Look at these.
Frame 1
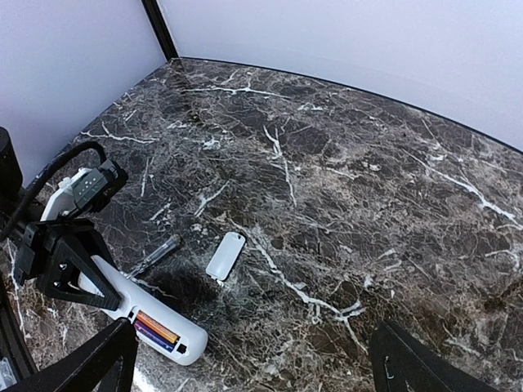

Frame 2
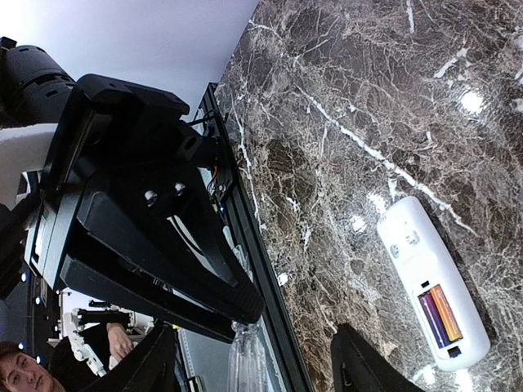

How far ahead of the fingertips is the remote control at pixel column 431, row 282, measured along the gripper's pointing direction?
6.3 cm
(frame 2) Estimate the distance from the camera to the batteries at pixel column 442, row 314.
15.6 cm
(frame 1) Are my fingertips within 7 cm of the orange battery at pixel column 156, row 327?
nope
